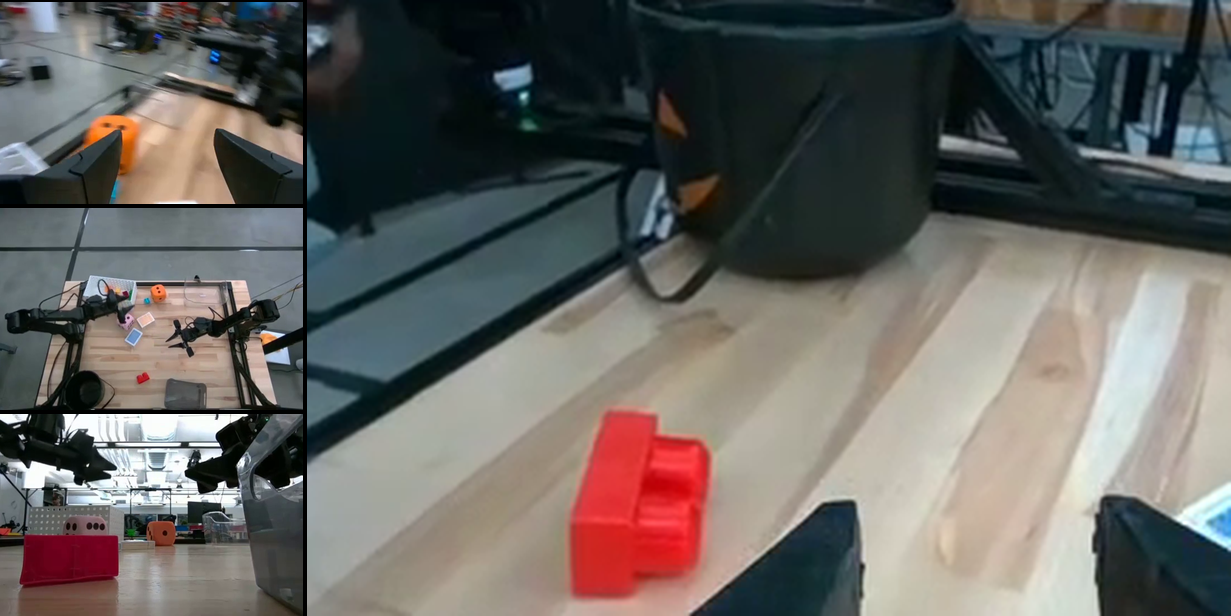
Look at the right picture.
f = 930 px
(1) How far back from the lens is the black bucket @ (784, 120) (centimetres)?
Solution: 43.7 centimetres
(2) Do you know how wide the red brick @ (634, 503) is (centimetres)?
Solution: 3.9 centimetres
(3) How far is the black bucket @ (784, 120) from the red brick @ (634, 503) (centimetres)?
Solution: 22.3 centimetres
